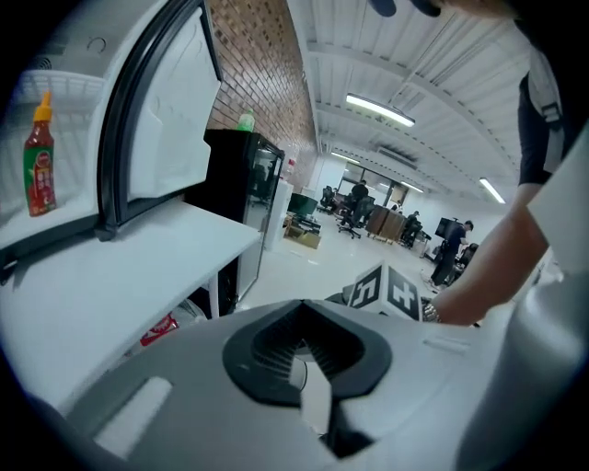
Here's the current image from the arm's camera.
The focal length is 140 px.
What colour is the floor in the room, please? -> The floor is white.
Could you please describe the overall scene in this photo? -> This is a wide-angle view of a bright indoor workspace with a white ceiling, a brick wall and several people and office chairs in the background. On the left, a small fridge-like compartment stands open, and a person's arm reaches in from the right near a cube with black-and-white markers. Part of a grey gripper device fills the foreground.
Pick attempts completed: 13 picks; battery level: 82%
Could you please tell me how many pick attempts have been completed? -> 13 picks.
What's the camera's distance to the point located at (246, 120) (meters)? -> It's roughly 0.65m from the lens.
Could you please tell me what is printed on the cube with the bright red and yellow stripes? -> The cube isn't striped in red and yellow; it is white with black marker patterns on it.
